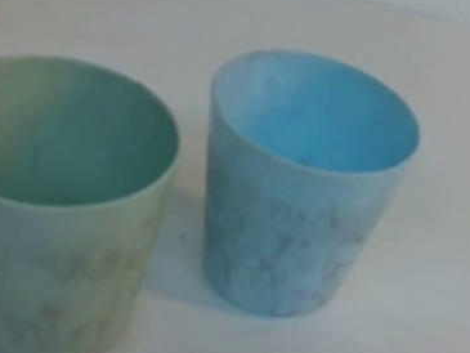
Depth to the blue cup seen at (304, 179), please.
25.8 cm

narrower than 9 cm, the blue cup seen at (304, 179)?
Yes

